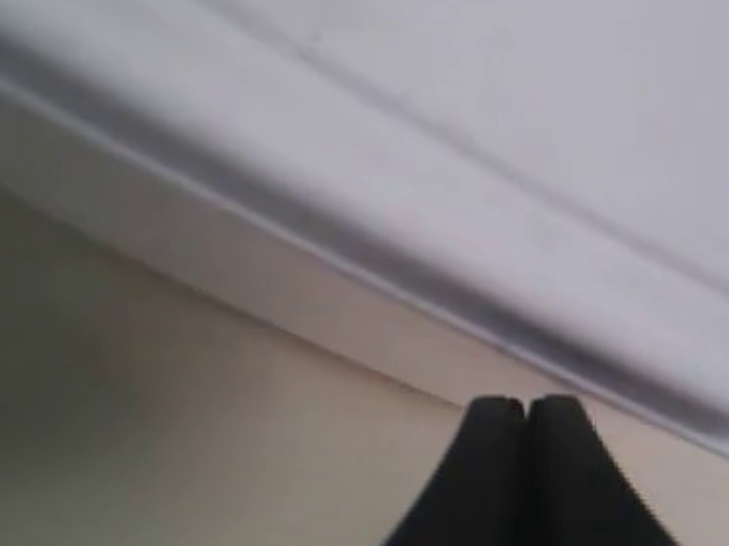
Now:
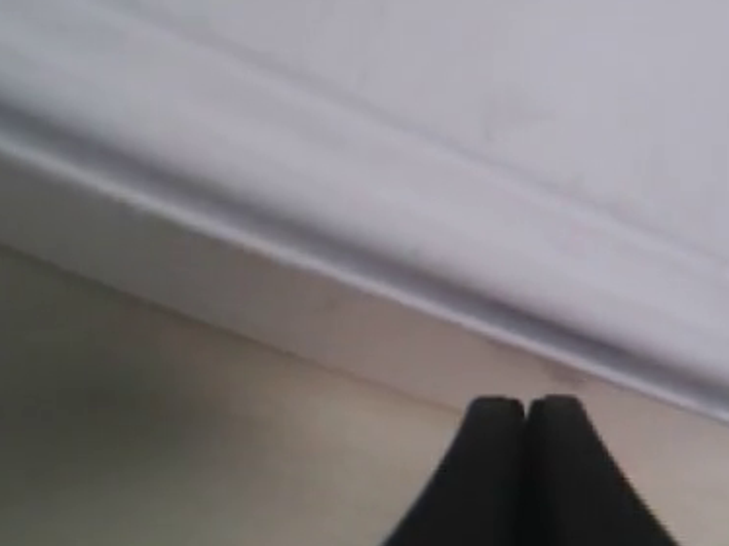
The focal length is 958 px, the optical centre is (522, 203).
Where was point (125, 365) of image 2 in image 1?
out of view
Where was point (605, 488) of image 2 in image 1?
on the gripper
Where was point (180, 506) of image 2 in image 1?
out of view
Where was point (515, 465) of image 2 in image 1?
on the gripper
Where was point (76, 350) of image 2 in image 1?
out of view
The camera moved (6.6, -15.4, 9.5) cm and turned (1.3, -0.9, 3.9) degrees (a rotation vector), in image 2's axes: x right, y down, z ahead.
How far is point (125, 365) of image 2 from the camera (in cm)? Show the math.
Same point in image 1: out of view, so can't triangulate
Estimated depth ≈ 13.7 cm
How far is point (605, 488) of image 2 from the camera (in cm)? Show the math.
Same point in image 1: it moves with the camera, so can't triangulate
Estimated depth ≈ 9.3 cm
